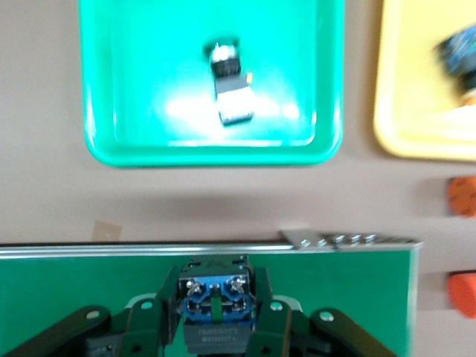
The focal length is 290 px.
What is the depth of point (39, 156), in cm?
29.8
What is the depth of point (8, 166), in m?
0.297
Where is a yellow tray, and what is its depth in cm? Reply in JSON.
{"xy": [420, 122], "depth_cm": 31.6}
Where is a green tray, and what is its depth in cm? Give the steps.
Position in the image: (151, 113)
Endpoints: (83, 83), (342, 83)
Size in the image = 342 - 83 = 259 px
Physical size ≈ 25.1 cm
Depth = focal length × physical size / size in the image = 290 × 25.1 / 259 = 28.1 cm
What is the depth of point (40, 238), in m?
0.305
